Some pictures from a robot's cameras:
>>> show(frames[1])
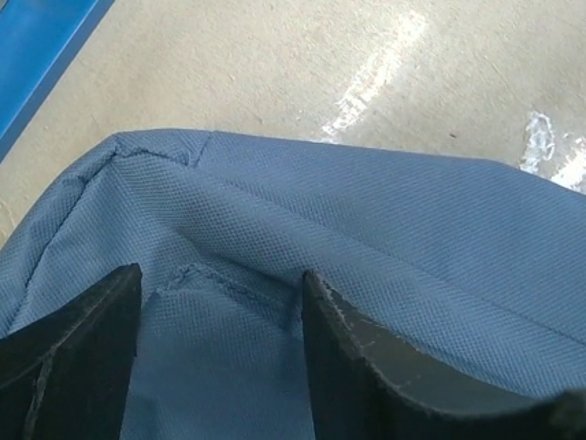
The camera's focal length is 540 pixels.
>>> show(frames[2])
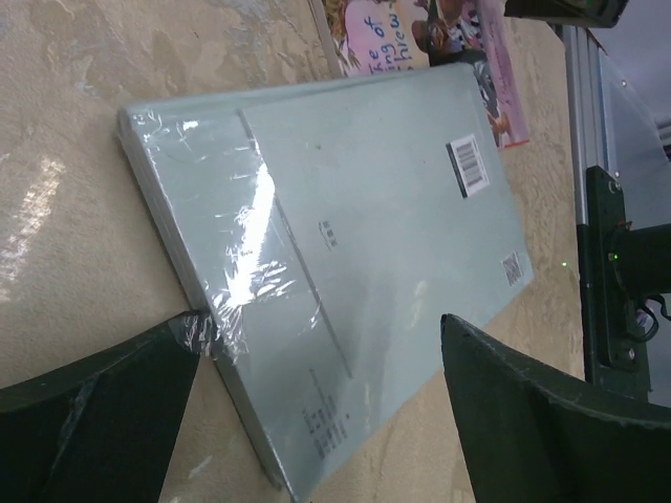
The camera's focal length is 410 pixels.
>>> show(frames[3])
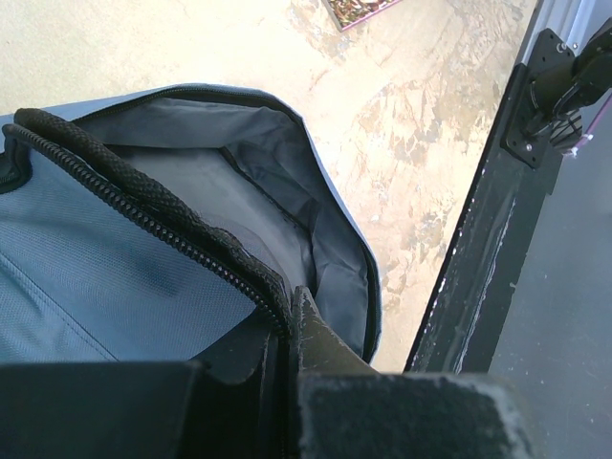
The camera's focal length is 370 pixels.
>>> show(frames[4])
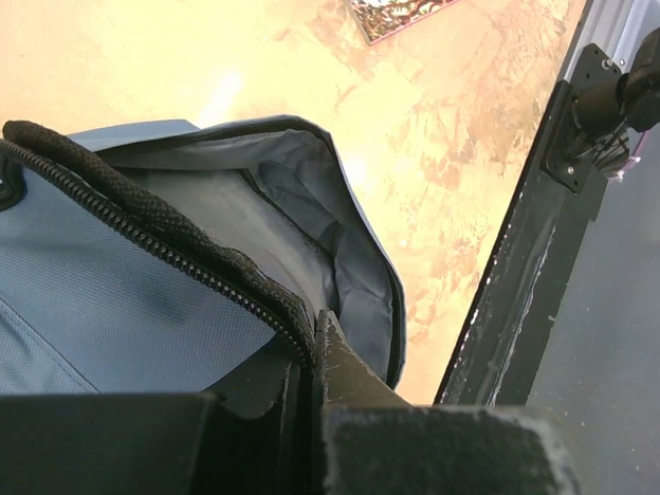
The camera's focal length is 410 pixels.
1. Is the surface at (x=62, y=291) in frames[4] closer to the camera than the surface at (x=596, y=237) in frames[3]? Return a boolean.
True
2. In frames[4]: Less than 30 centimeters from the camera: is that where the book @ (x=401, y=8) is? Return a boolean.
False
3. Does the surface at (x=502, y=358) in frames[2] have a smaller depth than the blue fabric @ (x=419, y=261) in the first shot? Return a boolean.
True
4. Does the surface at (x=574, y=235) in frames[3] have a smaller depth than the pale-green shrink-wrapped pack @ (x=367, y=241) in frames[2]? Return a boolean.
False
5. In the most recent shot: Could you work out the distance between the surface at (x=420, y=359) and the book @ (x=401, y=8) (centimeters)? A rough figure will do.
37 centimeters.
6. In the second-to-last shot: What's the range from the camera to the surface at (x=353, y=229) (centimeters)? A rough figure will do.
29 centimeters.
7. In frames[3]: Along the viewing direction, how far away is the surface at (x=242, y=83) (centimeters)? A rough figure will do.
36 centimeters.
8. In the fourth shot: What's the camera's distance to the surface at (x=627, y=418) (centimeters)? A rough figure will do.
53 centimeters.
